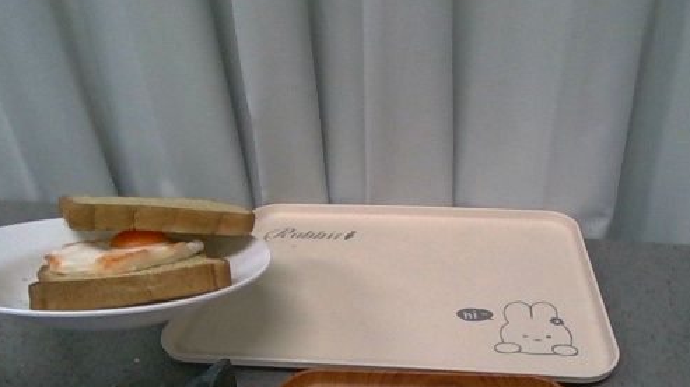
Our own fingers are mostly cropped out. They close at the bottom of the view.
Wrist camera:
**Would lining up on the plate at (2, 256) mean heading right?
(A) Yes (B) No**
B

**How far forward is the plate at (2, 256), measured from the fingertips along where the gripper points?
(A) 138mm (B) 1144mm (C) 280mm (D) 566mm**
C

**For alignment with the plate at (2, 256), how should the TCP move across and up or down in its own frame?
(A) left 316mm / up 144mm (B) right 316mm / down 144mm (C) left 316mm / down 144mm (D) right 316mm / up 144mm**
C

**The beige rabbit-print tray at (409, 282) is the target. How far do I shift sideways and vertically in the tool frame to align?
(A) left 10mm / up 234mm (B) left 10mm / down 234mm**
B

